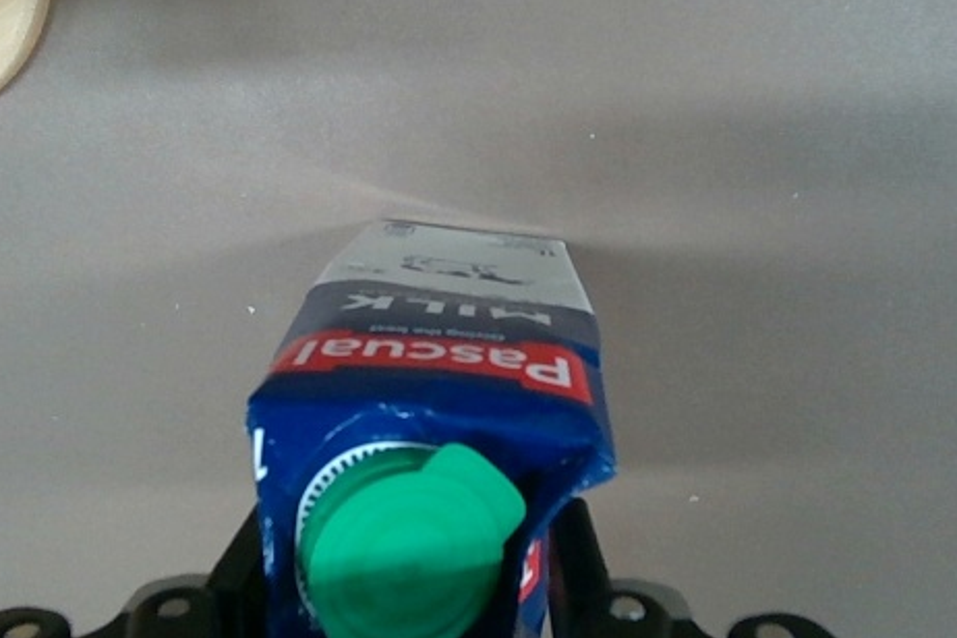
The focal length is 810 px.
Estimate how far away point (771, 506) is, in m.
0.329
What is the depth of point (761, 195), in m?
0.303
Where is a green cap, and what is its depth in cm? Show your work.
Position in the image: (402, 545)
Edges: (326, 629), (491, 464)
Span in the image = √((491 − 326)² + (629 − 464)²) = 233 px
Real span ≈ 3.4 cm
Depth = focal length × real span / span in the image = 810 × 3.4 / 233 = 11.8 cm
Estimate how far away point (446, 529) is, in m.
0.120
